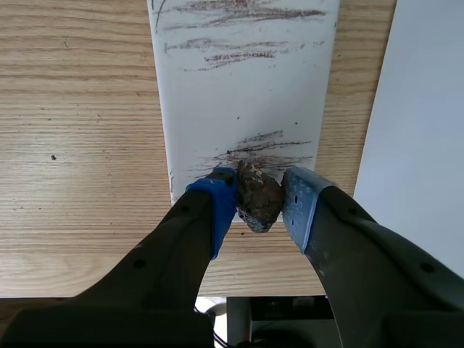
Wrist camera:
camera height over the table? ~114 mm
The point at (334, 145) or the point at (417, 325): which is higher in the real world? the point at (417, 325)
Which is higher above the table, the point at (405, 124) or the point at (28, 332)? the point at (28, 332)
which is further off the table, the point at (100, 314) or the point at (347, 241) the point at (100, 314)
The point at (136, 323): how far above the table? ~83 mm
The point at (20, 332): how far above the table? ~84 mm
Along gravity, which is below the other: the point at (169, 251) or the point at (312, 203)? the point at (312, 203)
